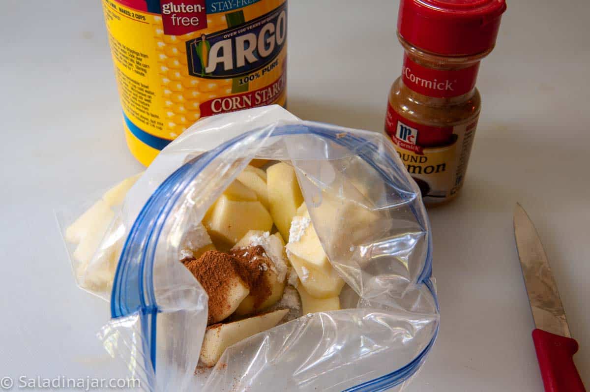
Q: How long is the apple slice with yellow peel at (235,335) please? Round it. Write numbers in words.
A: Five centimetres.
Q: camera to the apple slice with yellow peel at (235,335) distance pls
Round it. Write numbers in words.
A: Forty-four centimetres.
